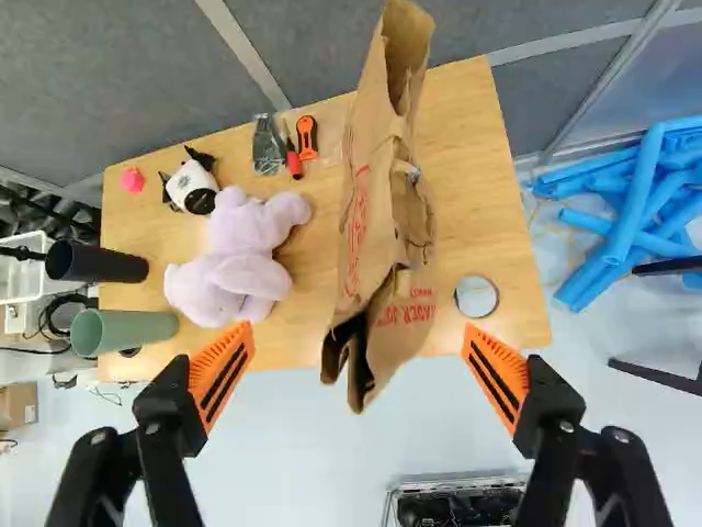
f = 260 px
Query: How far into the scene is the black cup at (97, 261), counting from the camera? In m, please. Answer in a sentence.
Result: From the viewpoint of this photo, the black cup at (97, 261) is 0.547 m away.
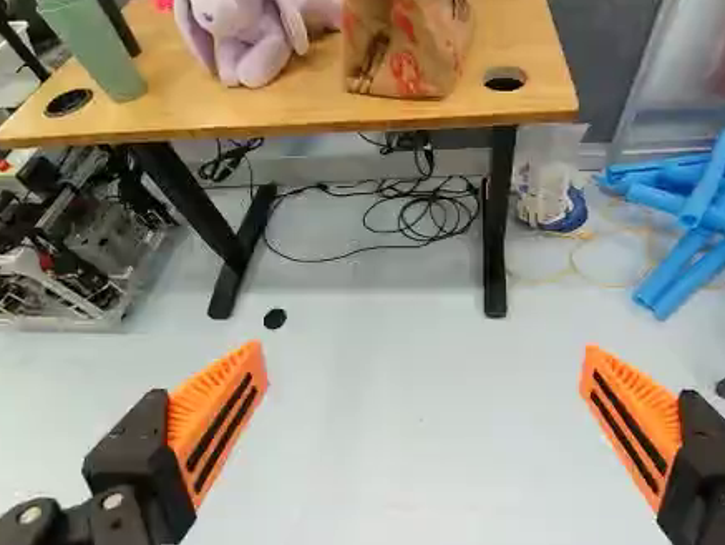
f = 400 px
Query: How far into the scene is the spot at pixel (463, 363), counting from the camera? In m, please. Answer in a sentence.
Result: From the viewpoint of this photo, the spot at pixel (463, 363) is 1.106 m away.
